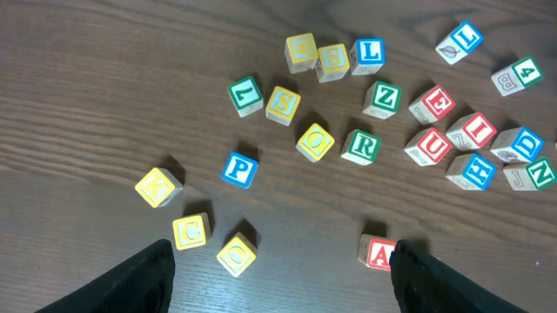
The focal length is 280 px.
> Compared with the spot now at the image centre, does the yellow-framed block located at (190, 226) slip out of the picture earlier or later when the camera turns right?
earlier
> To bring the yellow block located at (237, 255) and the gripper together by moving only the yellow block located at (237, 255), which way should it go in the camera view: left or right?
right
